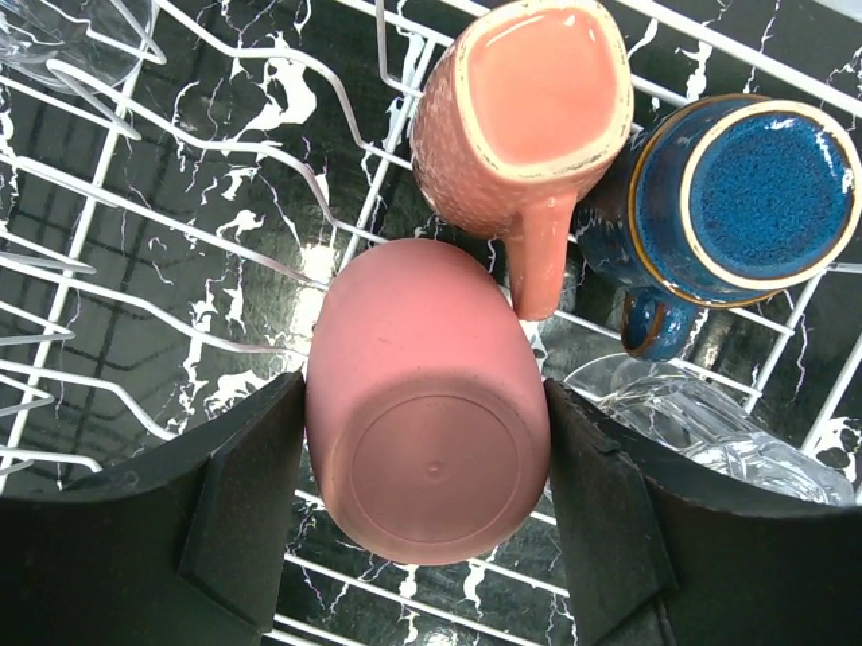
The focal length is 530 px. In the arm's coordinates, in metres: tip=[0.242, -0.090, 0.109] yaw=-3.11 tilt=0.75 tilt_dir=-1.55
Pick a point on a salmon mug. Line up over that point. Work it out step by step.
Salmon mug: at (428, 436)
Where the gripper would land: (426, 396)
Gap right in the picture ≈ 0.001 m
Gap up in the picture ≈ 0.000 m
Picture right, in the arm's axes = (cos(yaw), sin(yaw)) = (cos(-3.11), sin(-3.11)) = (-1.000, -0.032)
Picture up, in the arm's axes = (-sin(yaw), cos(yaw)) = (0.032, -1.000)
Move = gap right · picture right + gap up · picture up = 0.001 · (-1.000, -0.032) + 0.000 · (0.032, -1.000) = (-0.001, 0.000) m
Goal = tip + move = (0.242, -0.090) + (-0.001, 0.000) = (0.241, -0.090) m
Distance to move = √((-0.001)² + 0.000²) = 0.001 m
Already lined up (within 0.02 m)? 0.001 < 0.02, so yes
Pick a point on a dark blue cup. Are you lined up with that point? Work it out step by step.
Dark blue cup: at (729, 202)
Where the gripper would land: (426, 396)
Gap right in the picture ≈ 0.081 m
Gap up in the picture ≈ 0.054 m
Picture right, in the arm's axes = (cos(yaw), sin(yaw)) = (cos(-3.11), sin(-3.11)) = (-1.000, -0.032)
Picture up, in the arm's axes = (-sin(yaw), cos(yaw)) = (0.032, -1.000)
Move = gap right · picture right + gap up · picture up = 0.081 · (-1.000, -0.032) + 0.054 · (0.032, -1.000) = (-0.079, -0.057) m
Goal = tip + move = (0.242, -0.090) + (-0.079, -0.057) = (0.163, -0.147) m
Distance to move = √((-0.079)² + (-0.057)²) = 0.097 m
Lined up (within 0.02 m)? 0.097 ≥ 0.02, so no
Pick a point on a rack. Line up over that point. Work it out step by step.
Rack: at (121, 113)
Where the gripper would land: (426, 396)
Gap right in the picture ≈ -0.134 m
Gap up in the picture ≈ 0.101 m
Picture right, in the arm's axes = (cos(yaw), sin(yaw)) = (cos(-3.11), sin(-3.11)) = (-1.000, -0.032)
Picture up, in the arm's axes = (-sin(yaw), cos(yaw)) = (0.032, -1.000)
Move = gap right · picture right + gap up · picture up = -0.134 · (-1.000, -0.032) + 0.101 · (0.032, -1.000) = (0.137, -0.097) m
Goal = tip + move = (0.242, -0.090) + (0.137, -0.097) = (0.379, -0.187) m
Distance to move = √(0.137² + (-0.097)²) = 0.168 m
Already lined up (within 0.02 m)? 0.168 ≥ 0.02, so no
